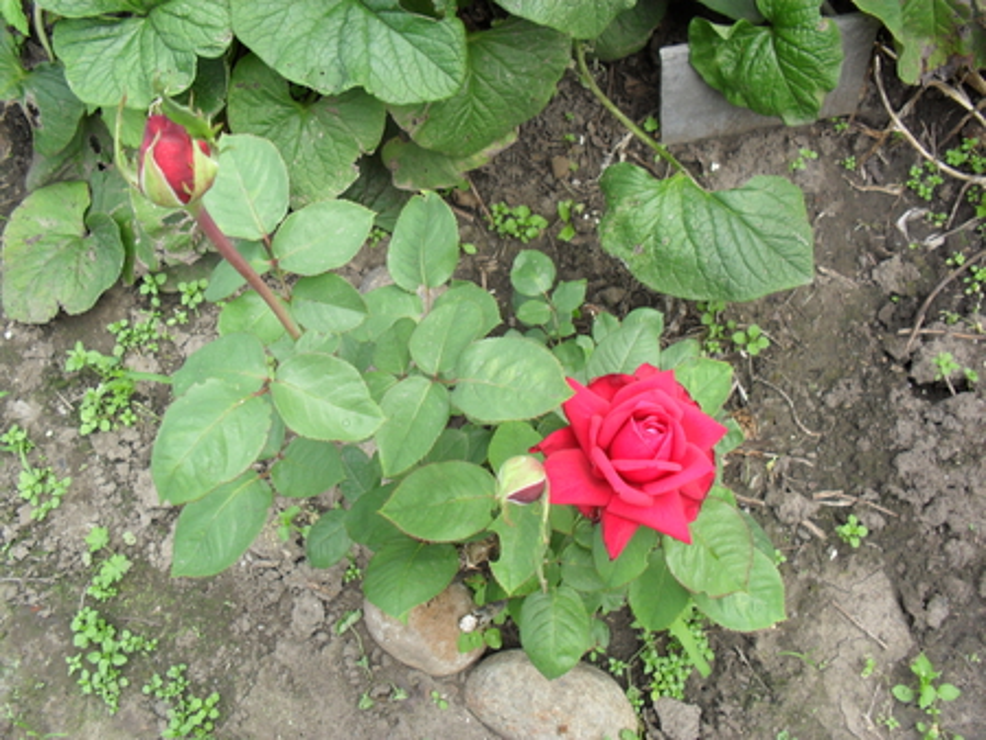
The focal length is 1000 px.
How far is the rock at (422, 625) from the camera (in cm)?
78.7
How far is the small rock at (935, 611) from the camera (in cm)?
86.5
